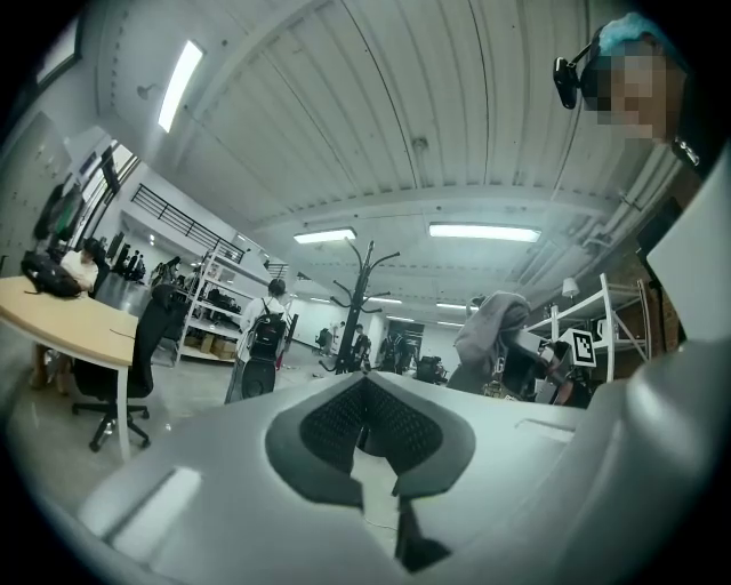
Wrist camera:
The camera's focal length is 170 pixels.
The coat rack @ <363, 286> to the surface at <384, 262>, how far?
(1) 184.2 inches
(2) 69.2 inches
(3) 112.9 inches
(3) 112.9 inches

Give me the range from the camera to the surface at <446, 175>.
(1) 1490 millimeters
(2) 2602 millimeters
(1) 1490 millimeters

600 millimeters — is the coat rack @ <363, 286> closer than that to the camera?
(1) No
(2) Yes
(1) No

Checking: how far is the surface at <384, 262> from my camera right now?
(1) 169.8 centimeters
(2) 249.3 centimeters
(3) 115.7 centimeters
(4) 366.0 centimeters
(4) 366.0 centimeters

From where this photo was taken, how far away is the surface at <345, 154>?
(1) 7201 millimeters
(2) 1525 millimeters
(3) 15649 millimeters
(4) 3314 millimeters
(2) 1525 millimeters

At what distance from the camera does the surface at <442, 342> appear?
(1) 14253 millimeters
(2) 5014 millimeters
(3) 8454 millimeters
(2) 5014 millimeters

